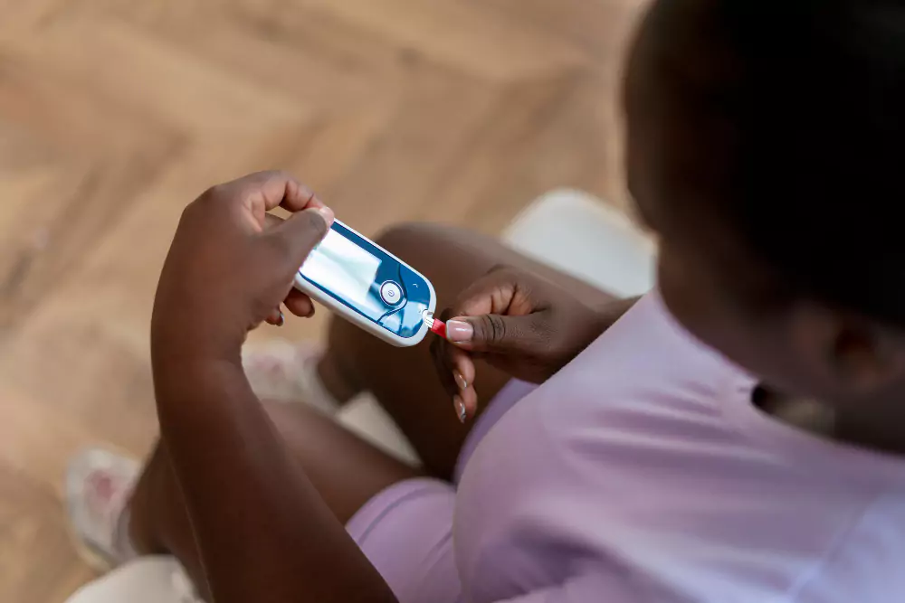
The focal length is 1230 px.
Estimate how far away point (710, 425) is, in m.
0.542
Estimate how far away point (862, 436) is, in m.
0.486
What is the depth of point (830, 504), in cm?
49.6
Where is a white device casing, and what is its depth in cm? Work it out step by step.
Position in the image: (360, 317)
Opposite edges: (295, 276), (427, 326)
Size in the image = sqrt((427 - 295)**2 + (326 - 276)**2) = 141 px
True size ~ 7.2 cm
Depth = focal length * true size / size in the image = 1230 * 7.2 / 141 = 62.8 cm
